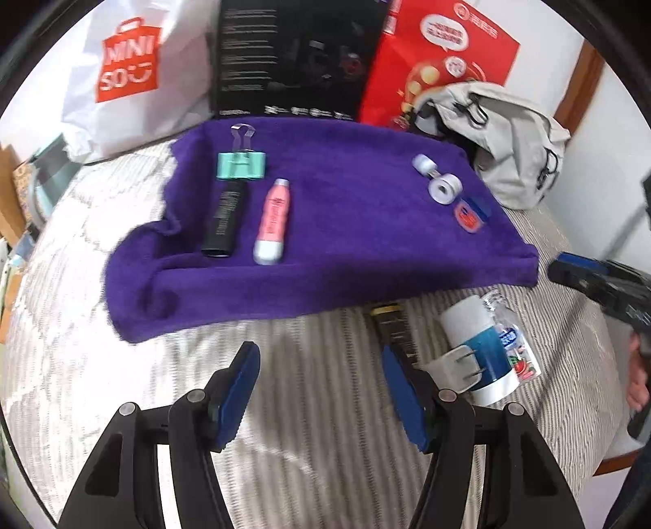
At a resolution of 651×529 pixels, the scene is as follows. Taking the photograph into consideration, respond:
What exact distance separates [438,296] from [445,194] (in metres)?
0.13

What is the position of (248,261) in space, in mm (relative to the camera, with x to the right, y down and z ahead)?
(-51, -14, 169)

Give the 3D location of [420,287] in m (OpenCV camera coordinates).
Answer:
(0.070, 0.004, 0.167)

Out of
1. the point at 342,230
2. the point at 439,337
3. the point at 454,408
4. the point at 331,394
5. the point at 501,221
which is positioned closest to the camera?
the point at 454,408

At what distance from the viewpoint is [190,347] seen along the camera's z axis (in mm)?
137

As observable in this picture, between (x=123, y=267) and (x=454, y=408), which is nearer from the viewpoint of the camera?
(x=454, y=408)

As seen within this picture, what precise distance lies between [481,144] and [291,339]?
32.5 cm

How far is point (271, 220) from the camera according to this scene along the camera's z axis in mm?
177

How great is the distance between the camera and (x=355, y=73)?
0.816 ft

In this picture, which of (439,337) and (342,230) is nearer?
(439,337)

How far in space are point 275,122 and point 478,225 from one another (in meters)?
0.25

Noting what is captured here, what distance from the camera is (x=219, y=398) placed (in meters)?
0.07

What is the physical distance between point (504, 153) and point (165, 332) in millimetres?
422

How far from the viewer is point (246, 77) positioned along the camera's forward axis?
23.4 centimetres

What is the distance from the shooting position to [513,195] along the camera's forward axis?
0.904 feet

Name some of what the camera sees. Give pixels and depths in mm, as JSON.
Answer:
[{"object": "teal binder clip", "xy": [240, 164], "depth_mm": 207}, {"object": "white-and-blue bottle", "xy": [481, 349], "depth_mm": 134}, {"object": "striped bed", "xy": [284, 386], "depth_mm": 136}, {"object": "black tube", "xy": [223, 221], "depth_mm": 171}, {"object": "pink tube", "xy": [273, 221], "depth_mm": 177}, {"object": "dark strip", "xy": [396, 330], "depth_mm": 155}]

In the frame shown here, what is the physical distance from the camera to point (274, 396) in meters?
0.13

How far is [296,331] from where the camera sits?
0.15 metres
